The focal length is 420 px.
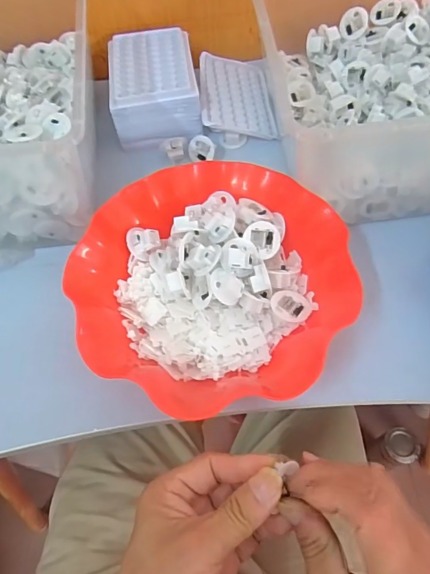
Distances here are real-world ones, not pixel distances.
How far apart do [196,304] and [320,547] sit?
0.20 m

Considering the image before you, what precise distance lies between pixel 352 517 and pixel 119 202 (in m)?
0.30

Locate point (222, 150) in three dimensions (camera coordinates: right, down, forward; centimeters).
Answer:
(0.8, -15.9, 49.2)

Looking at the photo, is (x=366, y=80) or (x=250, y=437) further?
(x=250, y=437)

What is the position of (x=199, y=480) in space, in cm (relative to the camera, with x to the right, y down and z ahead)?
(-0.9, 12.1, 26.1)

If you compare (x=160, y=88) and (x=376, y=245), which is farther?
(x=160, y=88)

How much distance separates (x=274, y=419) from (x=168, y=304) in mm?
227

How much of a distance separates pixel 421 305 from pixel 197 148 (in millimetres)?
286

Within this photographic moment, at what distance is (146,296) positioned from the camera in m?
0.37

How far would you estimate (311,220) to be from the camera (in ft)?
1.21

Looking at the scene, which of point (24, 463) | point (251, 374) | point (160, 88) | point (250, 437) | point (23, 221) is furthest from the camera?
point (24, 463)

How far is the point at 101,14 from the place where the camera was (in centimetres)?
51.3

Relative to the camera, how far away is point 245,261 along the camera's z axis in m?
0.35

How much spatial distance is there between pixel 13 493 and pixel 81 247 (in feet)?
1.93

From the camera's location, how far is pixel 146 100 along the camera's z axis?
1.477 ft

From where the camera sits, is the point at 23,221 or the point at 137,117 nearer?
the point at 23,221

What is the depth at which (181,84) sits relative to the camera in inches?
17.99

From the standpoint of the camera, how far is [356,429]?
19.50 inches

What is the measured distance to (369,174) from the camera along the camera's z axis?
361 millimetres

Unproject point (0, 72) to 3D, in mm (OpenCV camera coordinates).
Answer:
(-228, -228, 447)

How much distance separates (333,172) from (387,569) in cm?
29.3

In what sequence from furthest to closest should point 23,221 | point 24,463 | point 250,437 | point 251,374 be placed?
point 24,463, point 250,437, point 23,221, point 251,374

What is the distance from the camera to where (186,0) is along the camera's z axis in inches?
20.68
